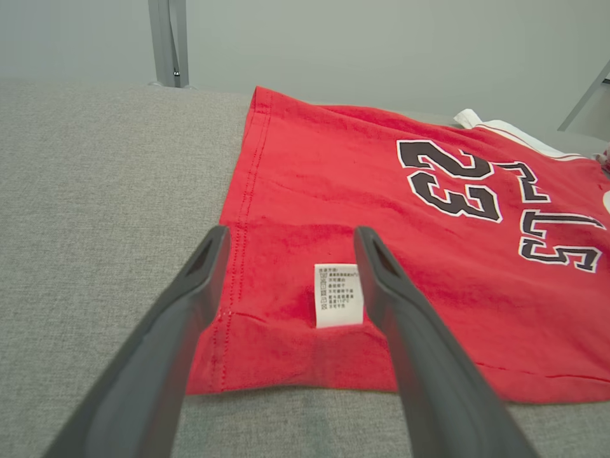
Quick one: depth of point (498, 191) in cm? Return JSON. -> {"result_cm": 26.7}
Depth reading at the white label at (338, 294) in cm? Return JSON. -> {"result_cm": 15.1}
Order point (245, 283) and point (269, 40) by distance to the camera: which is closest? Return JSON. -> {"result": "point (245, 283)"}
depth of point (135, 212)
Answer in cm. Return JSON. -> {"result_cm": 18.8}
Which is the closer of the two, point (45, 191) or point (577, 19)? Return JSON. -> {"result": "point (45, 191)"}
